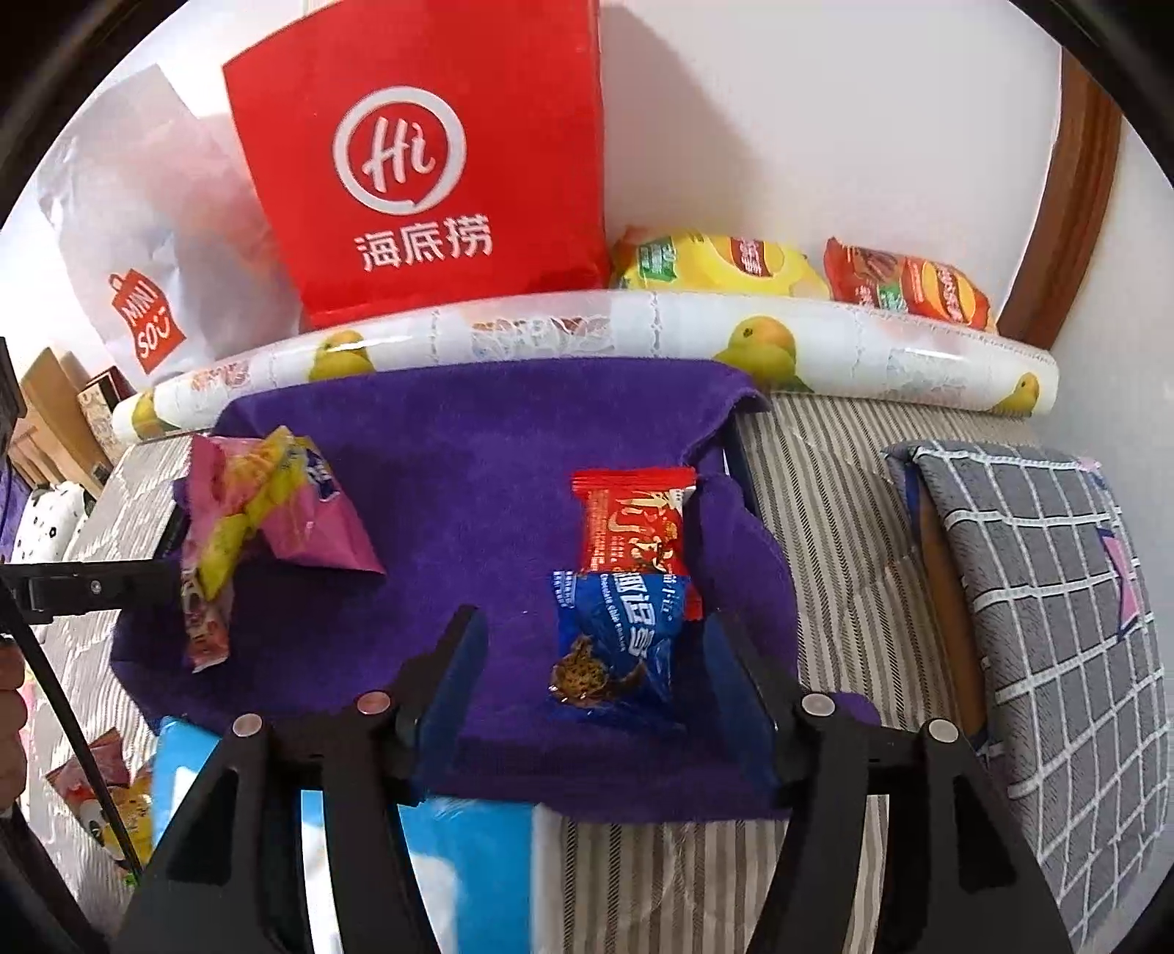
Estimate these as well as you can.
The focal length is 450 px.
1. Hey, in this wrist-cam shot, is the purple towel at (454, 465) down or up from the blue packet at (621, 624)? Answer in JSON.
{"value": "up"}
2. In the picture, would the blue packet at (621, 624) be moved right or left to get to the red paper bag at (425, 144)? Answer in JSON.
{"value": "left"}
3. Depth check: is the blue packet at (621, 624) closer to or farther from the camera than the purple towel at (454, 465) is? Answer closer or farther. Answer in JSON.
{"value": "closer"}
